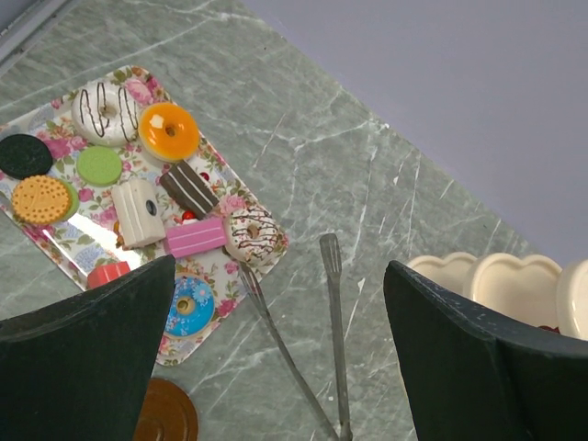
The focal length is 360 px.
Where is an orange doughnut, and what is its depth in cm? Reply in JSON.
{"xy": [168, 129], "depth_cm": 41.7}
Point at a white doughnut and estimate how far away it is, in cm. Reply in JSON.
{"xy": [105, 110], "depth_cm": 38.7}
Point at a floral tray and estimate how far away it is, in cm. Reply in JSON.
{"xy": [80, 243], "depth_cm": 37.0}
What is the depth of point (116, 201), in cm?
37.1
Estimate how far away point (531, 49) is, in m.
0.453
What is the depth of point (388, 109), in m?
0.616
